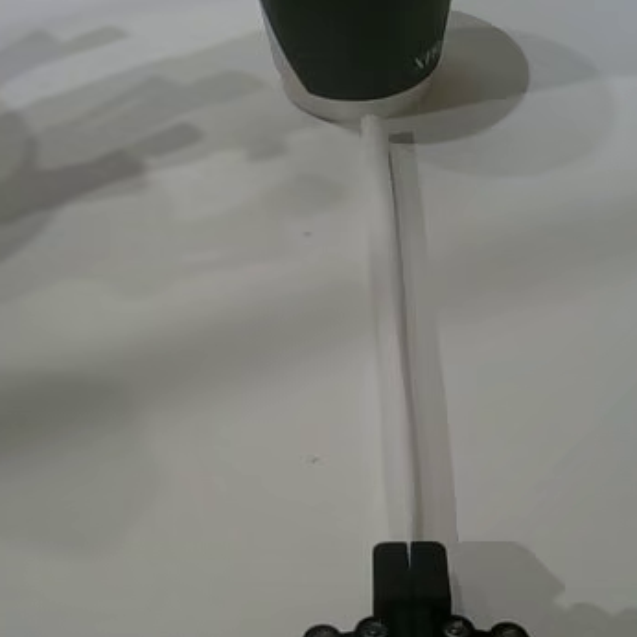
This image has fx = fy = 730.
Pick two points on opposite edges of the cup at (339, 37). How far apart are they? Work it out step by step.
Real size ≈ 6.3 cm
Edge pixels: (269, 37), (444, 37)
Apparent size = 444 - 269 = 175 px
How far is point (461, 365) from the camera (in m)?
0.217
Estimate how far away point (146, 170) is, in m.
0.265
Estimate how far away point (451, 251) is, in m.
0.242
